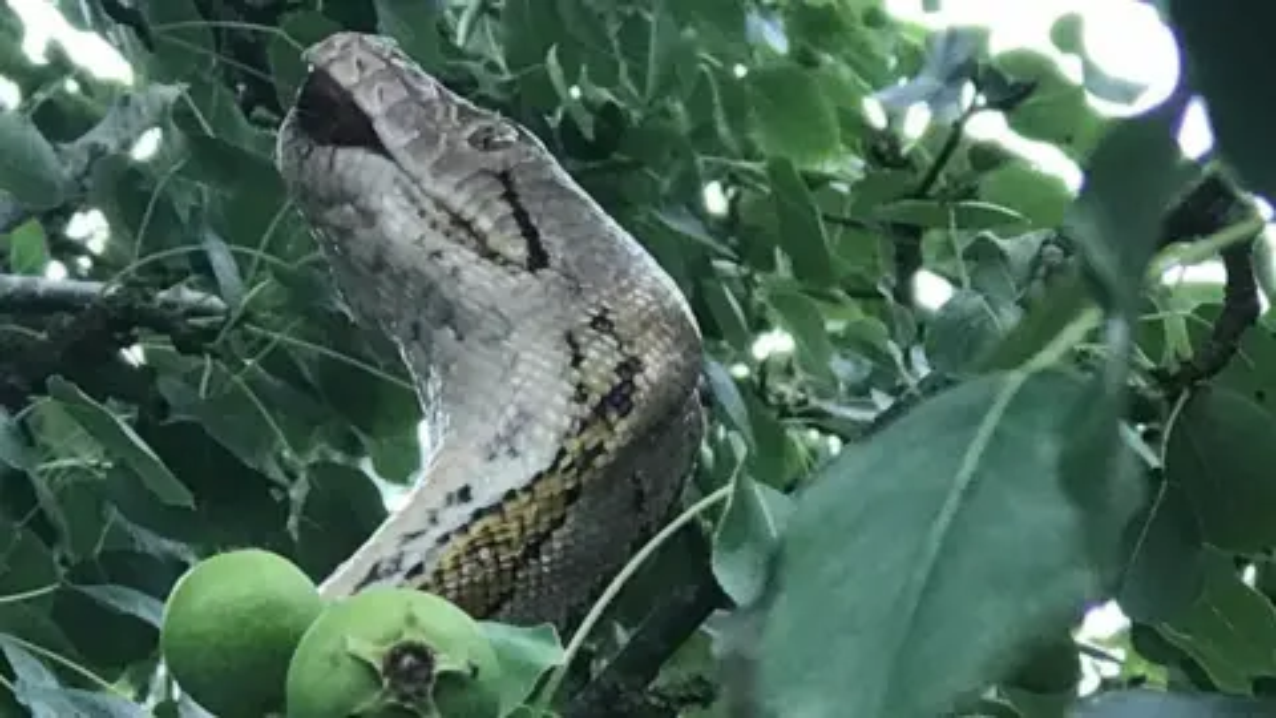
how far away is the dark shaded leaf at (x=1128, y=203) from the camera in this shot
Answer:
67.6 cm
